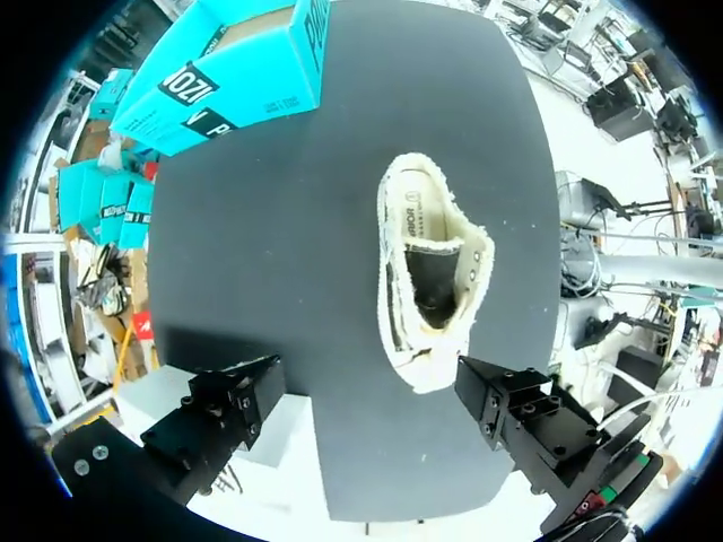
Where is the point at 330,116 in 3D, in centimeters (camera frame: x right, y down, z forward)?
(-5.1, -21.8, 26.8)

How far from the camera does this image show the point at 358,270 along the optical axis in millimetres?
282

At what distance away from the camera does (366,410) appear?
294 millimetres

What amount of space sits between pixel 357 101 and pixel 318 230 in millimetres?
195

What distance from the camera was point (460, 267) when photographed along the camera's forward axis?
0.677 ft

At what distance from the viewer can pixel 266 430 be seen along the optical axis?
0.21m

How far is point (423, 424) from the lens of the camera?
0.29 meters

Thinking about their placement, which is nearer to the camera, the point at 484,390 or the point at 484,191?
the point at 484,390

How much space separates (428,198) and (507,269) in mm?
143

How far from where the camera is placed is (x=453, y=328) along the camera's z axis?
0.20 meters

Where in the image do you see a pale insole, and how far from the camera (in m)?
[412, 215], 0.254 m

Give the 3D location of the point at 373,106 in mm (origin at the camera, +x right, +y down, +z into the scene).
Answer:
(7, -234, 266)

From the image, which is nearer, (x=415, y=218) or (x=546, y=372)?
(x=415, y=218)

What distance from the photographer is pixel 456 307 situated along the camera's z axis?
8.25 inches

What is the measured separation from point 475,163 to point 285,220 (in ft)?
0.85

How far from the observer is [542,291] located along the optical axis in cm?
28.0

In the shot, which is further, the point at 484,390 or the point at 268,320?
the point at 268,320

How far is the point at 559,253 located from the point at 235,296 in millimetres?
474
